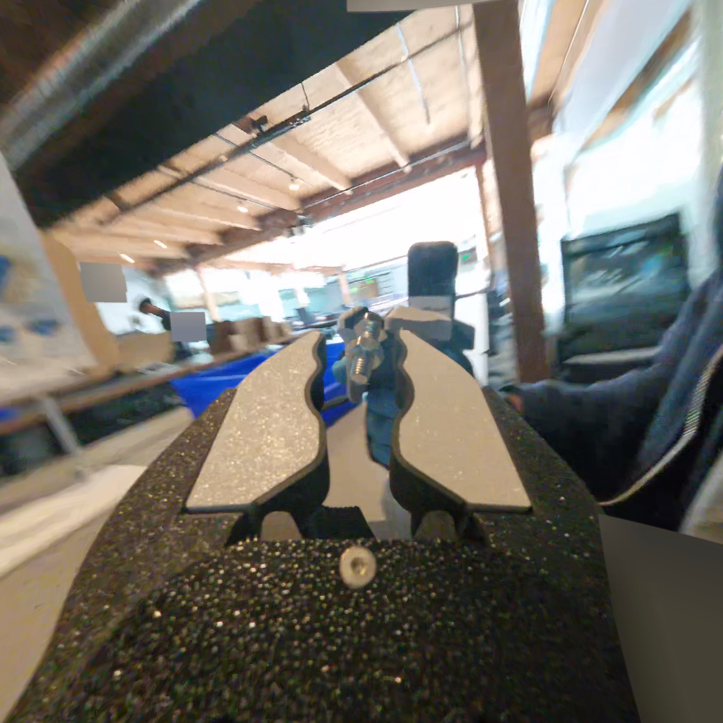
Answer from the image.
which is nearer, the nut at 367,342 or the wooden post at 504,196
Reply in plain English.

In the depth comparison of the nut at 367,342 and the wooden post at 504,196, the closer one is the nut.

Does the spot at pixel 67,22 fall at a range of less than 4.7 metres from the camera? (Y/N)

Y

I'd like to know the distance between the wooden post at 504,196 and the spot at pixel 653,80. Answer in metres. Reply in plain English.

The vector from the wooden post at 504,196 to the spot at pixel 653,80 has a length of 2.740 metres.

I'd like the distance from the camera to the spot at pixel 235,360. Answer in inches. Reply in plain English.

The estimated depth of the spot at pixel 235,360 from the camera is 103.8 inches.

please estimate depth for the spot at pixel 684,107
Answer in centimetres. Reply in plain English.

In camera coordinates, the spot at pixel 684,107 has a depth of 225.1 centimetres.

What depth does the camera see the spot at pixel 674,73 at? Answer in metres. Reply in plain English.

Relative to the camera, the spot at pixel 674,73 sits at a depth of 2.426 metres.

